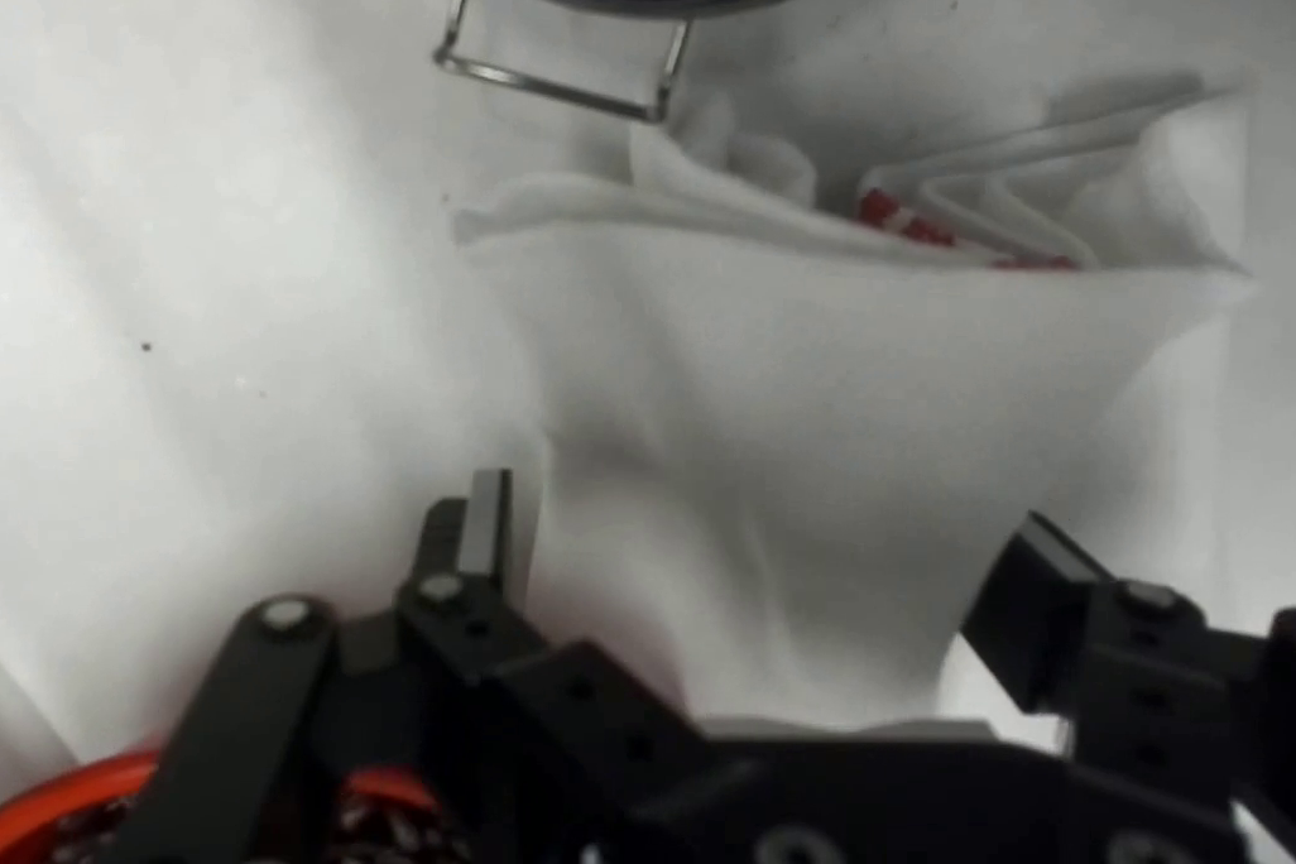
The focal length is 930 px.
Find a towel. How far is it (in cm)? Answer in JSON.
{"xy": [831, 385], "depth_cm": 14.6}
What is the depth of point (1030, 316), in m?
0.14
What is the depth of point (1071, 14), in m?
0.15
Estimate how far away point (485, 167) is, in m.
0.17
